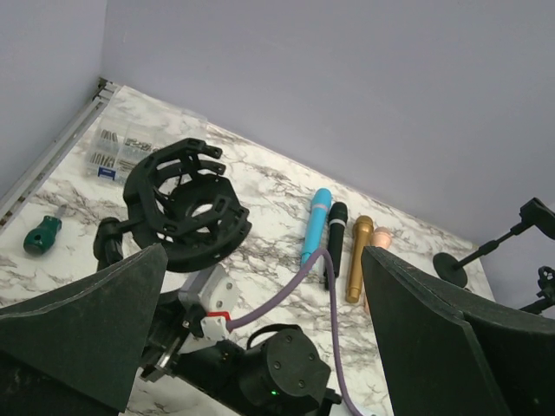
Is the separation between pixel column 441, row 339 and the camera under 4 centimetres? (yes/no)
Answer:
No.
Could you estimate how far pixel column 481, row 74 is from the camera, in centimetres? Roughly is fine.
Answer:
70 centimetres.
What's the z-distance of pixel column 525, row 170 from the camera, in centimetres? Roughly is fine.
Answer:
86 centimetres.
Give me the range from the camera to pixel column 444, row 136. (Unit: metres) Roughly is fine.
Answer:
0.81 metres.
